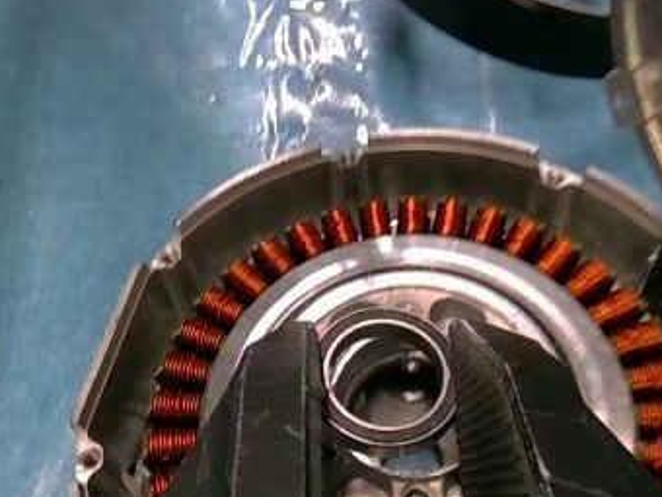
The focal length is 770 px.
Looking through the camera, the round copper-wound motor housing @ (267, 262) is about 12cm away.
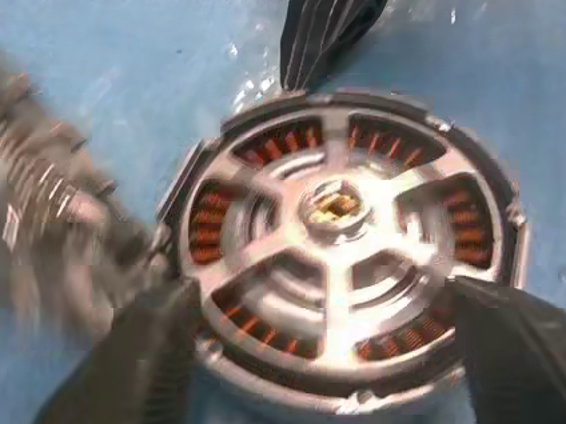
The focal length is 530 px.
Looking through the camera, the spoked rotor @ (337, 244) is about 13cm away.
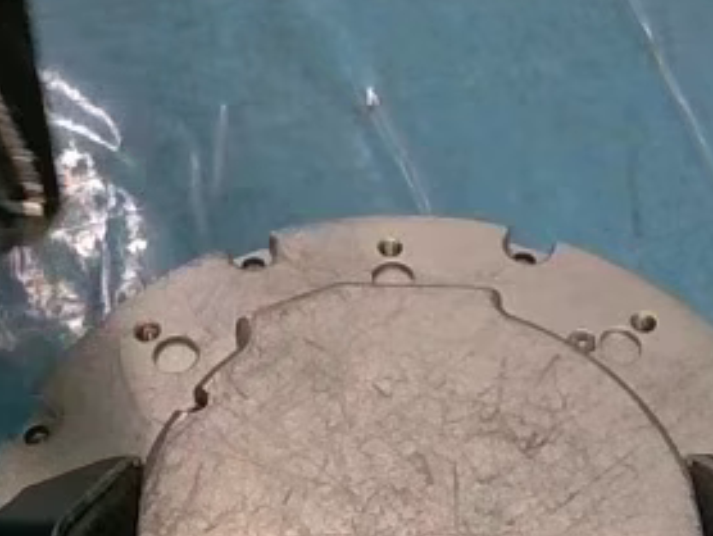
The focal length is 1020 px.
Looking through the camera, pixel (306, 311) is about 11cm away.
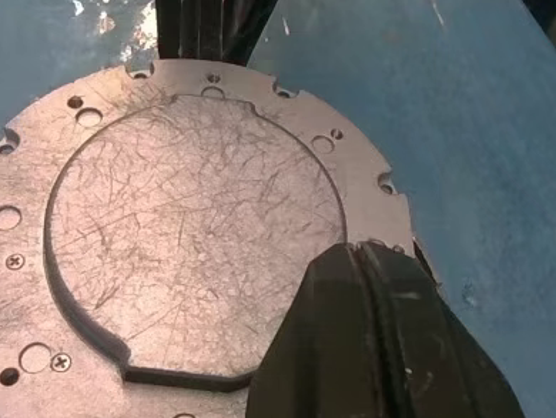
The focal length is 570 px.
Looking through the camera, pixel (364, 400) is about 6cm away.
